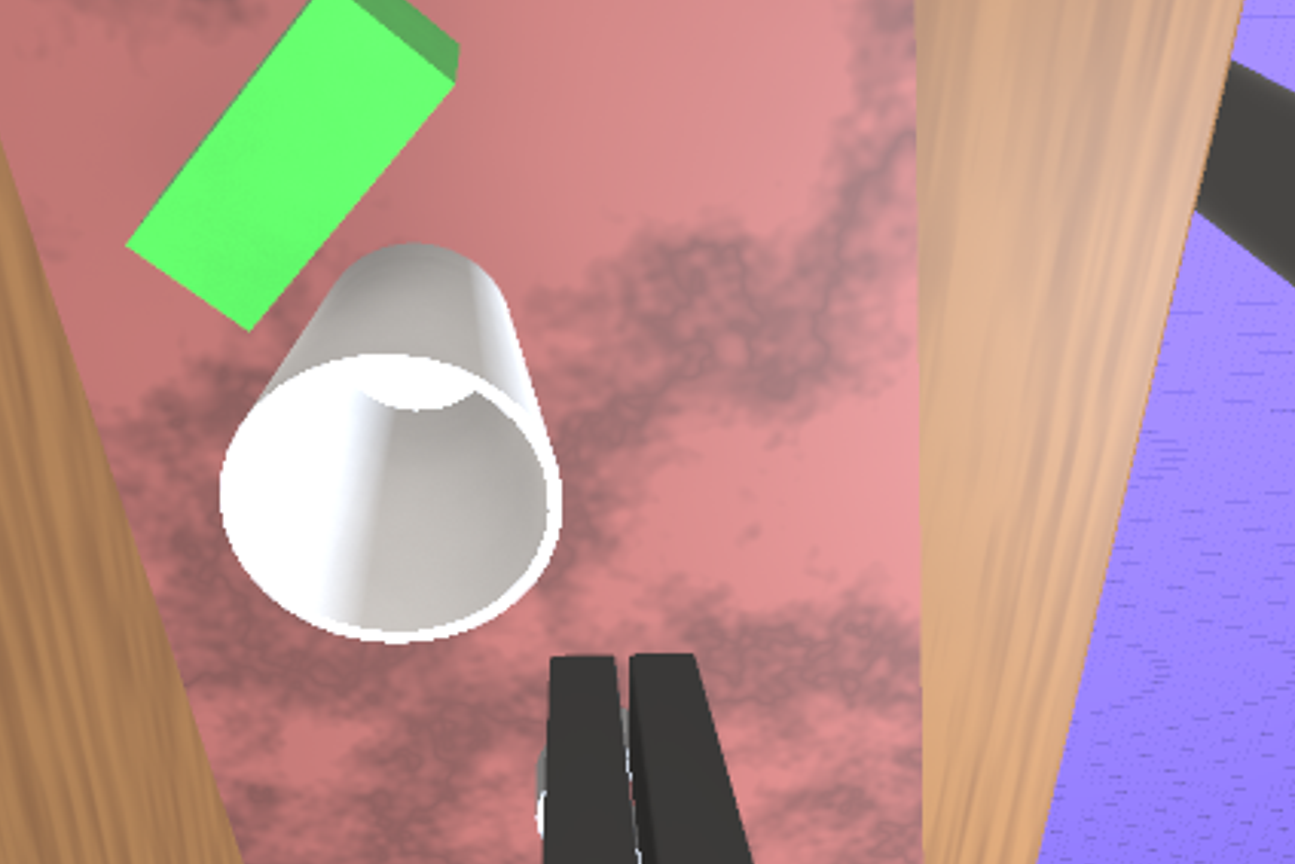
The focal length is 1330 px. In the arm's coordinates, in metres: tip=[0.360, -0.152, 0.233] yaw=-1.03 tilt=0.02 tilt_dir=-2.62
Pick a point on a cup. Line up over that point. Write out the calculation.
Cup: at (398, 456)
Going straight down, the gripper lands at: (553, 95)
Offset right in the picture ≈ -0.043 m
Offset up in the picture ≈ -0.092 m
Picture right, in the arm's axes = (cos(yaw), sin(yaw)) = (cos(-1.03), sin(-1.03)) = (0.515, -0.857)
Picture up, in the arm's axes = (-sin(yaw), cos(yaw)) = (0.857, 0.515)
Move = offset right * picture right + offset up * picture up = -0.043 * (0.515, -0.857) + (-0.092) * (0.857, 0.515) = (-0.101, -0.011) m
New position = tip + move = (0.360, -0.152) + (-0.101, -0.011) = (0.259, -0.163) m
Length of the move = sqrt((-0.101)^2 + (-0.011)^2) = 0.102 m
Lined up already (within 0.02 m)? 0.102 >= 0.02, so no
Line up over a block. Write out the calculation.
Block: at (300, 145)
Going straight down, the gripper lands at: (553, 95)
Offset right in the picture ≈ -0.060 m
Offset up in the picture ≈ 0.000 m
Picture right, in the arm's axes = (cos(yaw), sin(yaw)) = (cos(-1.03), sin(-1.03)) = (0.515, -0.857)
Picture up, in the arm's axes = (-sin(yaw), cos(yaw)) = (0.857, 0.515)
Move = offset right * picture right + offset up * picture up = -0.060 * (0.515, -0.857) + 0.000 * (0.857, 0.515) = (-0.031, 0.051) m
New position = tip + move = (0.360, -0.152) + (-0.031, 0.051) = (0.329, -0.101) m
Length of the move = sqrt((-0.031)^2 + 0.051^2) = 0.060 m
Lined up already (within 0.02 m)? 0.060 >= 0.02, so no
